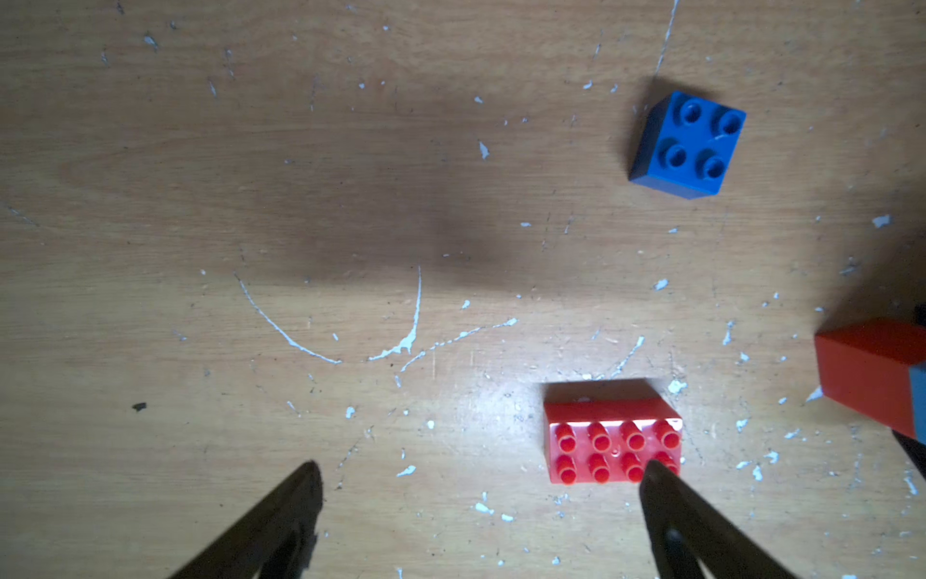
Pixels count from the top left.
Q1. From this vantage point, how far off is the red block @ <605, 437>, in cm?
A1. Approx. 15.4 centimetres

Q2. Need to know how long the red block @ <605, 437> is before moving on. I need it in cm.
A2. Approx. 6.3 centimetres

